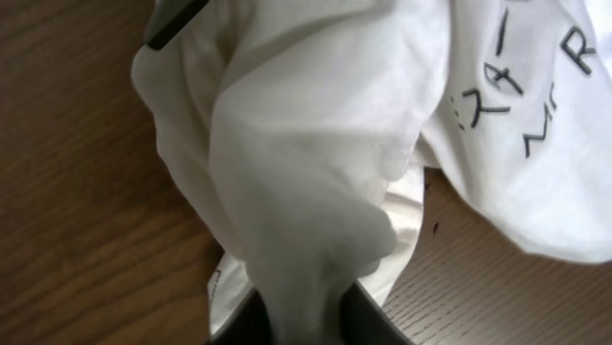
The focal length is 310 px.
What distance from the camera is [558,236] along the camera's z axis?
0.171m

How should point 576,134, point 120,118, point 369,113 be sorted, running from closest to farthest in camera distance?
point 369,113 < point 576,134 < point 120,118

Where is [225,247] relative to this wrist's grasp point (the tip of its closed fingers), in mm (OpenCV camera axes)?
(-47, 9, 84)

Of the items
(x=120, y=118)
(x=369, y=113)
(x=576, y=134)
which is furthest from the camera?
(x=120, y=118)

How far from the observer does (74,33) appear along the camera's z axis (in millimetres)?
195

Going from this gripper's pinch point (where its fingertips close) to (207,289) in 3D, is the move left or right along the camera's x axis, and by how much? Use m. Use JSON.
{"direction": "left", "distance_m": 0.059}

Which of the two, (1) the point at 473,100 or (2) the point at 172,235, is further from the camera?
(2) the point at 172,235

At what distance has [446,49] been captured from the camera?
155mm

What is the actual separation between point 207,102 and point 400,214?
0.411 ft

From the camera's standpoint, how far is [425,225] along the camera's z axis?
0.598 feet

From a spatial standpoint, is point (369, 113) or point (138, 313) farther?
point (138, 313)

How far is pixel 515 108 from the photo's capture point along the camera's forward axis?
15.8cm

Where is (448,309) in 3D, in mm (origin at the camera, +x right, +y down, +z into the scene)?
(81, 79, 178)

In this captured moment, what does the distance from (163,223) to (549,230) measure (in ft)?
0.724

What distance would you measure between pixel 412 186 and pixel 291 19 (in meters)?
0.110

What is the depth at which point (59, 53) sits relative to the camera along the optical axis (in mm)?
194

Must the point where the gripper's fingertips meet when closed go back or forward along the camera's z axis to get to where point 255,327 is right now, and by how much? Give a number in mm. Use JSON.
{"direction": "back", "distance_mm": 33}

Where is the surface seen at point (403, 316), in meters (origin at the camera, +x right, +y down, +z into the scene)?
(0.054, 0.083, 0.178)

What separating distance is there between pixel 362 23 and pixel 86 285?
211 mm

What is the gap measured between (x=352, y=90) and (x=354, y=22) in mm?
33

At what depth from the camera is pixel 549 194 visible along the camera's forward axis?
167 millimetres

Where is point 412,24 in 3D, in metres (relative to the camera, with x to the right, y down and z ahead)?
(0.051, -0.073, 0.151)

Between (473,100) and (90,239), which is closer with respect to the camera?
(473,100)

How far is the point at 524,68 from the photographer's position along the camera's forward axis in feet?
0.519

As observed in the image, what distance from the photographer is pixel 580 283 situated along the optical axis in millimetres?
179

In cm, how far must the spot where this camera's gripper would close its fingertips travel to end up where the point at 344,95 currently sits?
8.5
